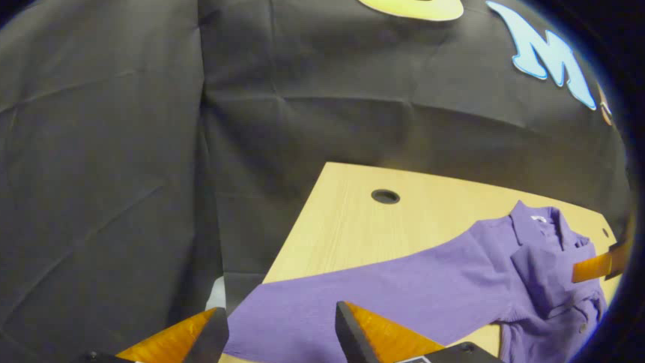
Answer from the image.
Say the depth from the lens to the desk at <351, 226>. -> 378 millimeters.
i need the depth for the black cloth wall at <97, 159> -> Looks like 378 millimeters.
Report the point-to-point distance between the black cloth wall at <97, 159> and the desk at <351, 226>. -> Best guess: 592 millimeters.
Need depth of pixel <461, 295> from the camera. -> Its depth is about 228 millimeters.
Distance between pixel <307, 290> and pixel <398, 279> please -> Best guess: 113 millimeters.
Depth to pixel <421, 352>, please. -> It's 73 millimeters away.
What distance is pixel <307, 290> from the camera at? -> That's 243 millimeters.
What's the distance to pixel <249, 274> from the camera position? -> It's 985 millimeters away.
